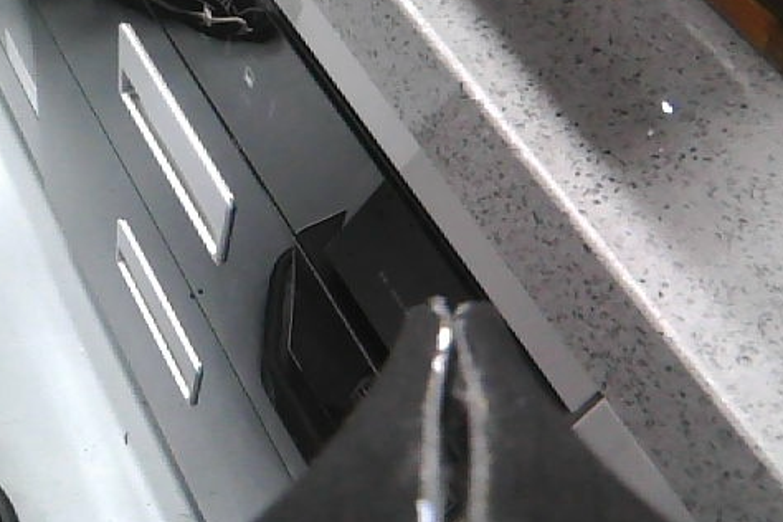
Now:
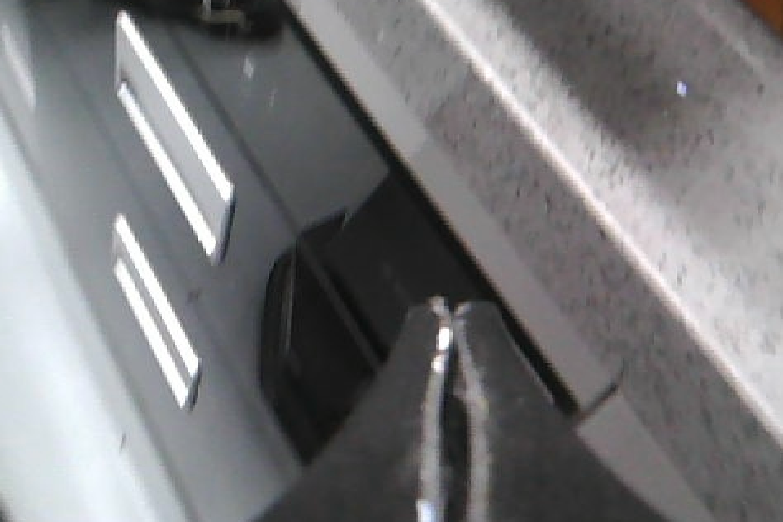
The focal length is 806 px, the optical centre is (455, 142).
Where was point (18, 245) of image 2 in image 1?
[22, 244]
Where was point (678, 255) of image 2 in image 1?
[659, 269]
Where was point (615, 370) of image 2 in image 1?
[599, 379]
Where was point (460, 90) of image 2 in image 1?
[451, 108]
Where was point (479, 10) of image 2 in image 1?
[471, 32]
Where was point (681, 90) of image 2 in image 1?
[666, 108]
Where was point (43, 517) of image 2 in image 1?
[47, 514]
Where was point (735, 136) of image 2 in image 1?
[718, 153]
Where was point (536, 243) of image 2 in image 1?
[525, 257]
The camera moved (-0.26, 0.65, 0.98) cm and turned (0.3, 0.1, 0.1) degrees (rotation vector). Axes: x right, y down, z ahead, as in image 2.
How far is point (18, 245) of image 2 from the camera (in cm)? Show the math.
Match in image 1: (22, 244)
Lens distortion: small
Corrected for the turn = (22, 244) rotated by (-0.3, -0.1, -0.1) degrees = (20, 249)
Parallax in y = 249 - 245 = 4 px, too small to triangulate
Depth ≈ 108.0 cm
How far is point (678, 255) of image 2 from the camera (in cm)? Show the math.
Match in image 1: (659, 269)
Lens distortion: small
Corrected for the turn = (659, 269) rotated by (-0.3, -0.1, -0.1) degrees = (658, 273)
Parallax in x = 658 - 678 = -20 px
Pixels from centre = 658 - 455 = 203 px
Depth = (focal length · move right - pixels from centre · move ahead) / parallax = (806 · (-0.26) - 203 · 0.98) / (-20) = (-209.56 - 198.94) / (-20) = -408.5 / (-20) = 20.4 cm
